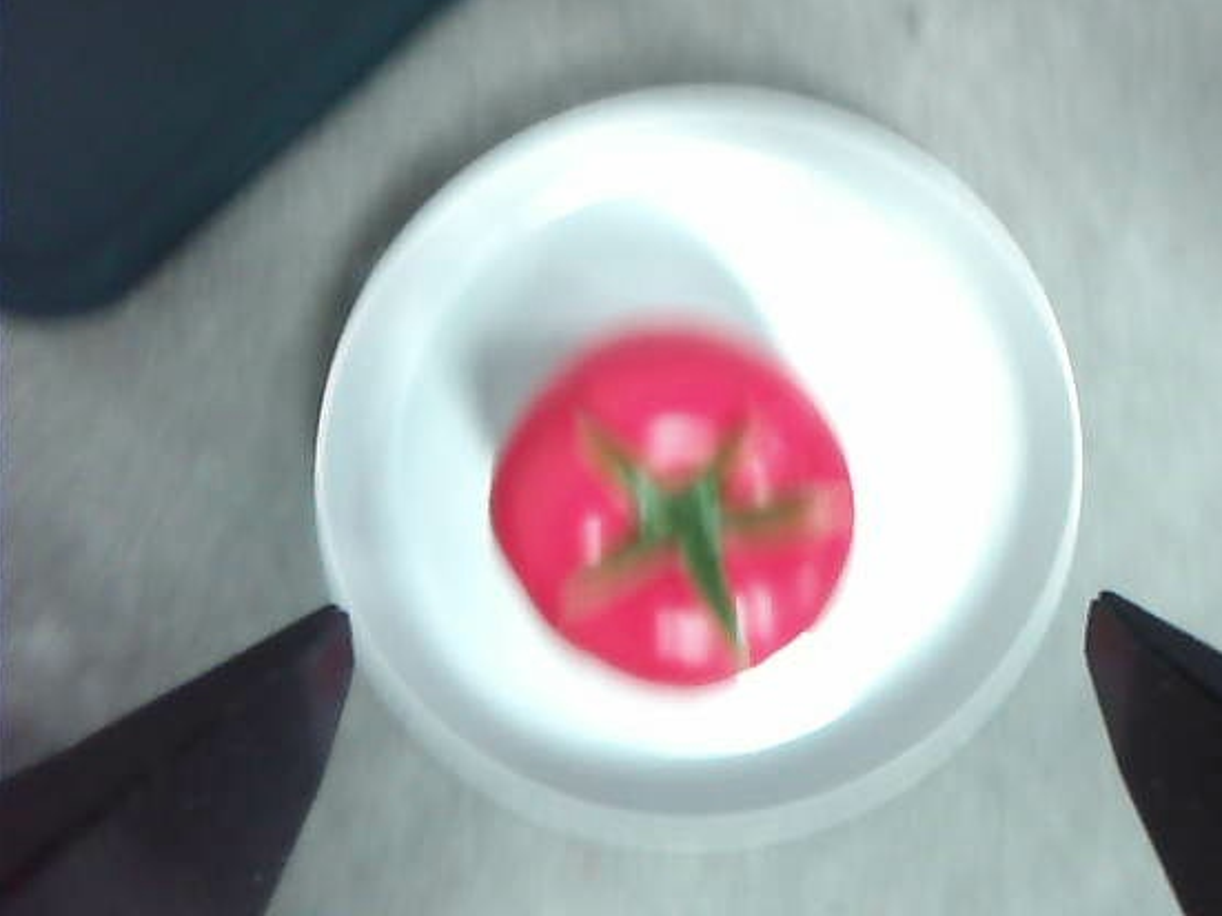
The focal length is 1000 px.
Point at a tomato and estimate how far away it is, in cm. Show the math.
Pixel: (675, 506)
Opposite edges: (534, 605), (814, 405)
Size in pixels = √((814 − 534)² + (605 − 405)²) = 344 px
Actual size ≈ 7.2 cm
Depth = focal length × actual size / size in pixels = 1000 × 7.2 / 344 = 20.9 cm
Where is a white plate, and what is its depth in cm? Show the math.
Pixel: (768, 216)
Opposite edges: (318, 467), (1078, 467)
Size in pixels = 1078 − 318 = 760 px
Actual size ≈ 18.6 cm
Depth = focal length × actual size / size in pixels = 1000 × 18.6 / 760 = 24.5 cm
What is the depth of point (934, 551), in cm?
26.8
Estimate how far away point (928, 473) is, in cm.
26.6
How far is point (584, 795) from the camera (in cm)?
27.0
